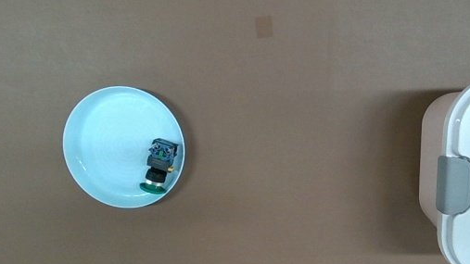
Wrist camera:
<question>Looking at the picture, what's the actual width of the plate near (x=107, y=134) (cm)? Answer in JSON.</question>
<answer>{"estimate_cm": 18.4}</answer>
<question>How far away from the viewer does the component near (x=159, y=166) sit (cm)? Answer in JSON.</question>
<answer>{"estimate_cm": 52.6}</answer>
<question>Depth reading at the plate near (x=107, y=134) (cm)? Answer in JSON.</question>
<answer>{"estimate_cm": 54.9}</answer>
